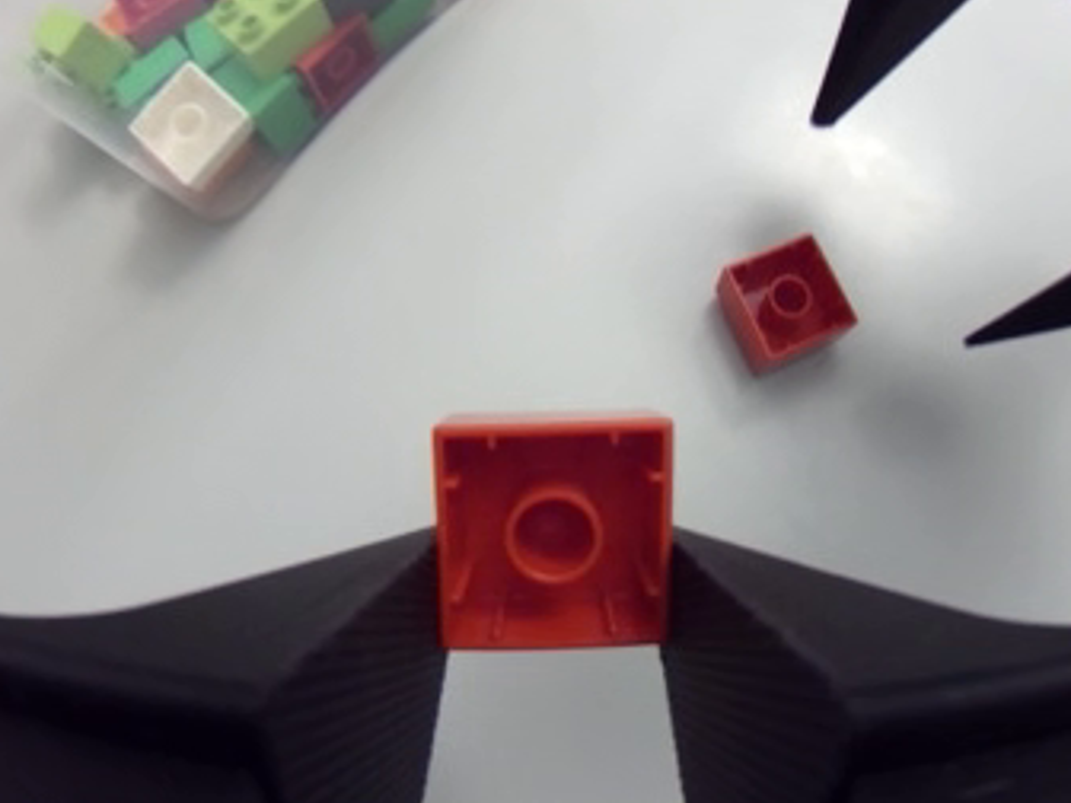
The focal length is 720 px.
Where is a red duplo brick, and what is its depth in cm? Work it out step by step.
Pixel: (553, 482)
Edges: (438, 532), (670, 532)
Span in the image = 670 - 438 = 232 px
Real span ~ 3.1 cm
Distance = focal length * real span / span in the image = 720 * 3.1 / 232 = 9.6 cm
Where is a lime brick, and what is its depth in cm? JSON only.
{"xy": [269, 17], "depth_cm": 20.3}
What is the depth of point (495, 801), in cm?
19.0
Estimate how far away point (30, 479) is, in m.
0.227
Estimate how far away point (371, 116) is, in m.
0.259
